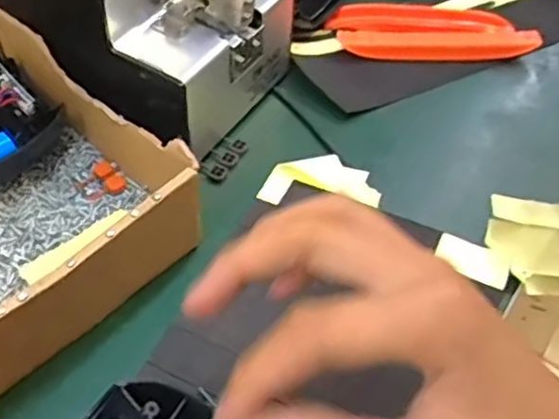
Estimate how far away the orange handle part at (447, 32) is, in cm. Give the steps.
Edge pixels: (332, 34), (540, 34)
Real size ≈ 16.3 cm
Size in pixels = 540 - 332 = 208 px
Focal length ≈ 670 px
Depth = focal length * real size / size in pixels = 670 * 16.3 / 208 = 52.5 cm
